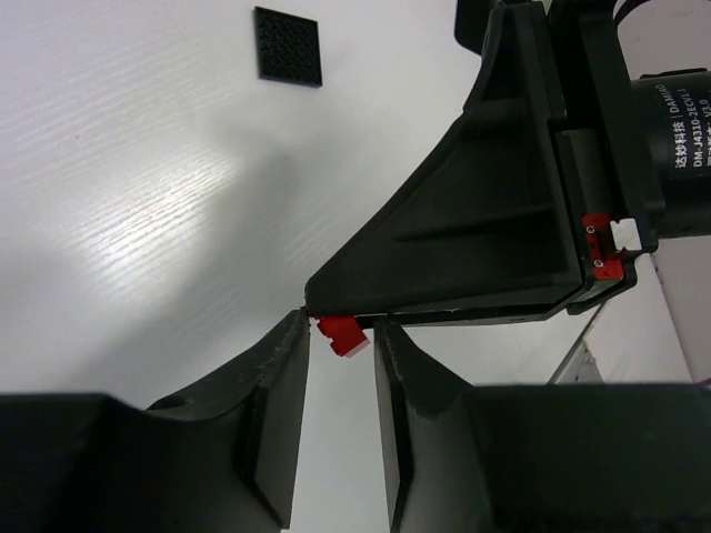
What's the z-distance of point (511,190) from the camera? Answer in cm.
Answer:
Around 13.9 cm.
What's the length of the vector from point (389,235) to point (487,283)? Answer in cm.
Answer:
Straight line: 3.5 cm.
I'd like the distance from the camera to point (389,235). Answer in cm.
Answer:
About 14.5 cm.
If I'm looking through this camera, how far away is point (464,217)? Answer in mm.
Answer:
About 140 mm.
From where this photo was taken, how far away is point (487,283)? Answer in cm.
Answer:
I'd say 13.1 cm.
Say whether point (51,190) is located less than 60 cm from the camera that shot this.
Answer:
yes
